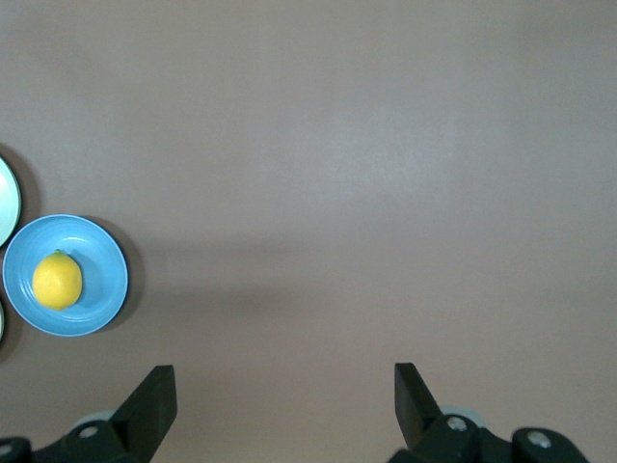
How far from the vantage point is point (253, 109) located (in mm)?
587

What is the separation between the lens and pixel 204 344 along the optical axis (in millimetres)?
629

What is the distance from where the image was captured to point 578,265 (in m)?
0.612

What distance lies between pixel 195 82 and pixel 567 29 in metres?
0.583

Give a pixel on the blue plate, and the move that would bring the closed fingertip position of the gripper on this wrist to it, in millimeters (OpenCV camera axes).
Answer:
(101,271), offset (-331, 3, 442)

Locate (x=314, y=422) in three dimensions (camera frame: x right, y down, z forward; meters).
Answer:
(0.007, 0.327, 0.643)

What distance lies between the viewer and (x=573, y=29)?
1.875 feet

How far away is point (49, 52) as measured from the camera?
57.9 cm

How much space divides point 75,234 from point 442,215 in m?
0.594

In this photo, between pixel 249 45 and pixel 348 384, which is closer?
pixel 249 45

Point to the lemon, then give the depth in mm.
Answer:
(57,280), 554 mm

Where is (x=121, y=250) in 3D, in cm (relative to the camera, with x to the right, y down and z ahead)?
(-31.1, 2.8, 61.2)

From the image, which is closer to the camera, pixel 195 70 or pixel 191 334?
pixel 195 70

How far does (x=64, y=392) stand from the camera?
639 mm

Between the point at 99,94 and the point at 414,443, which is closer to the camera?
the point at 414,443

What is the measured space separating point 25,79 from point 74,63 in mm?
83

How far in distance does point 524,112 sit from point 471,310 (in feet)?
1.080

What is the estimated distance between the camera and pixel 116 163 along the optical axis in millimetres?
597

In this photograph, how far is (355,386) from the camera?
636 mm
